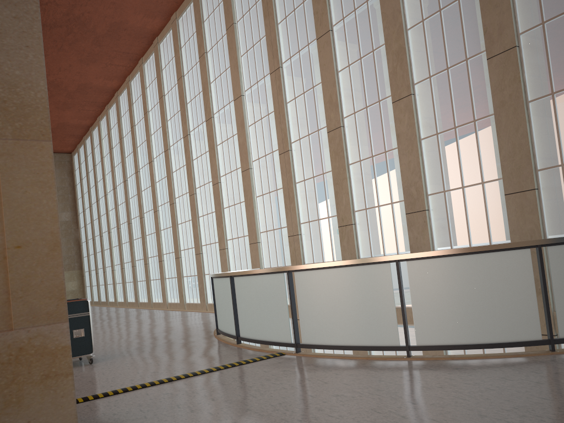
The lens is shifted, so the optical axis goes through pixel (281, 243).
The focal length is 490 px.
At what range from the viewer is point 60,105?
4157 cm

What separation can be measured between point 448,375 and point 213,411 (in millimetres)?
3316

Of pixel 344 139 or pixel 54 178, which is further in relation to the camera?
pixel 344 139

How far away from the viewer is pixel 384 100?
15.7 metres

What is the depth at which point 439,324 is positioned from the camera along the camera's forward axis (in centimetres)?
806

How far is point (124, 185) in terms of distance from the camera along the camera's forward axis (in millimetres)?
39899

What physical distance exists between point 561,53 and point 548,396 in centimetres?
884

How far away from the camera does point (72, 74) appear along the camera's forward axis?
35703mm

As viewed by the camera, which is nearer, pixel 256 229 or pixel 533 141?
pixel 533 141

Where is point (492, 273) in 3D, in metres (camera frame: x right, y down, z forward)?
(3.36, 0.48, 7.78)

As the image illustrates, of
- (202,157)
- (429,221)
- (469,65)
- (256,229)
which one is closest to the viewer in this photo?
(469,65)

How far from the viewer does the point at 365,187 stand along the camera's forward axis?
16.7 m

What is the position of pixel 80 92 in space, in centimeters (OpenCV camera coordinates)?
(-1628, -1215, 3931)

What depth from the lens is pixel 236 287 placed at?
38.2 ft

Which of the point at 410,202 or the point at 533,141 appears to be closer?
the point at 533,141

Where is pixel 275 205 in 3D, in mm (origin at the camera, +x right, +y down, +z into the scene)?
(-279, -1687, 21479)

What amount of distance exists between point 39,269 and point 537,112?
11.3 meters

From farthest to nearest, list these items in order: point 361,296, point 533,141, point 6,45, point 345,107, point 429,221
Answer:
1. point 345,107
2. point 429,221
3. point 533,141
4. point 361,296
5. point 6,45

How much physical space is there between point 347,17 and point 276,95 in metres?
4.75

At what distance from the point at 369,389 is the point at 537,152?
821cm

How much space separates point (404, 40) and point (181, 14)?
713 inches

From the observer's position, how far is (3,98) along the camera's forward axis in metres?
5.35

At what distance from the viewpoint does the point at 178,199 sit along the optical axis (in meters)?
30.9
